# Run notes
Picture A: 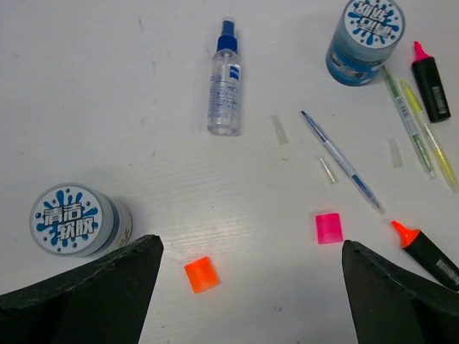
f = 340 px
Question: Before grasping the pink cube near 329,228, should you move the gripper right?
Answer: yes

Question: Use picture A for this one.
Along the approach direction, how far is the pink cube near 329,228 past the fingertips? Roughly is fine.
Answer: about 129 mm

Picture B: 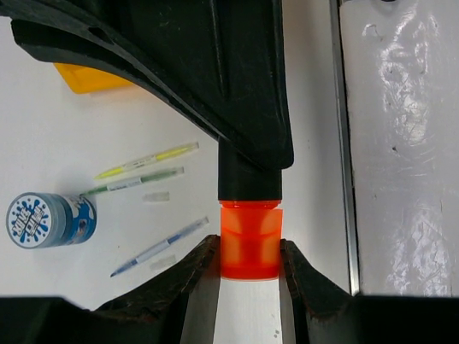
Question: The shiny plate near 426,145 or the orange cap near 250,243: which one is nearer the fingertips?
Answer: the orange cap

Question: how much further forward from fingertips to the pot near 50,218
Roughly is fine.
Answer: about 138 mm

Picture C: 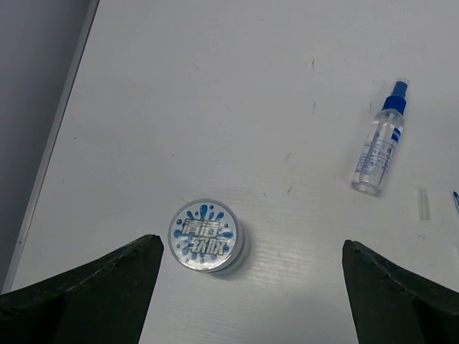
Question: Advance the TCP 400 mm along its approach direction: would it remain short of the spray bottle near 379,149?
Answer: no

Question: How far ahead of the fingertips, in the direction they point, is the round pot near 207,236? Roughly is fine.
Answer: about 82 mm

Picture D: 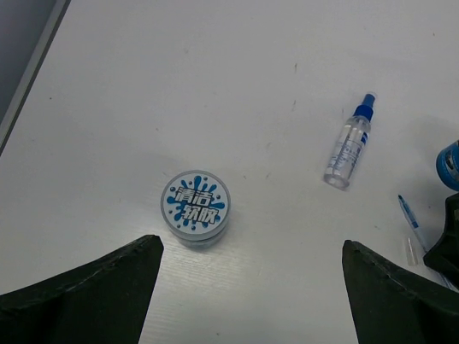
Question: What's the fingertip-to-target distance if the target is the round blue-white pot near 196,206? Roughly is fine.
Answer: about 166 mm

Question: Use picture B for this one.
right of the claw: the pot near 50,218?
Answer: no

